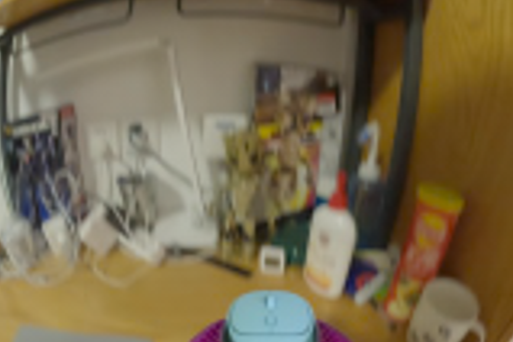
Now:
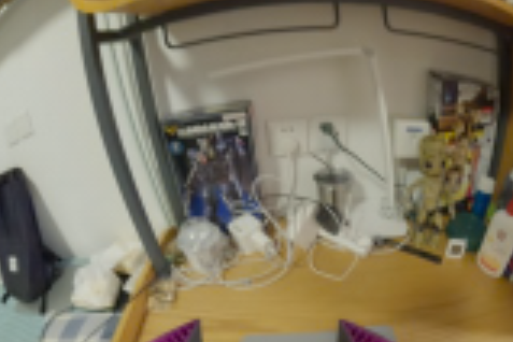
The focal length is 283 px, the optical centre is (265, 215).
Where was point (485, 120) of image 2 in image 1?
[324, 110]
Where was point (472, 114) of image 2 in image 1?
[303, 103]
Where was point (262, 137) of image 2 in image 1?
[80, 139]
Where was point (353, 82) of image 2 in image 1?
[165, 80]
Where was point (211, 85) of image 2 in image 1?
[46, 89]
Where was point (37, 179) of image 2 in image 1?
out of view
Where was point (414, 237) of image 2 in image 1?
[220, 247]
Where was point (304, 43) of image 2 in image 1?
[122, 45]
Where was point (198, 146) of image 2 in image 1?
[23, 146]
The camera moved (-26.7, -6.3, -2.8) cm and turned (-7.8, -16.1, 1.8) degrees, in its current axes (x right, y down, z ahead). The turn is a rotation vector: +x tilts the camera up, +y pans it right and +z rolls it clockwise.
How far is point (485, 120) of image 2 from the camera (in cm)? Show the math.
In image 1: (324, 110)
Lens distortion: too large to triangulate
Estimated depth ≈ 48.5 cm
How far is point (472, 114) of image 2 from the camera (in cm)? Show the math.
In image 1: (303, 103)
Lens distortion: too large to triangulate
Estimated depth ≈ 48.3 cm
